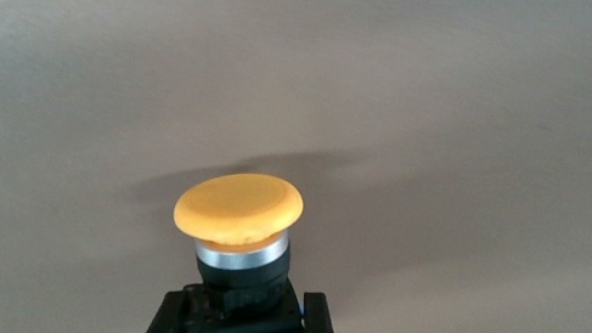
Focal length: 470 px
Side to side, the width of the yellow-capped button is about 1.5 inches.
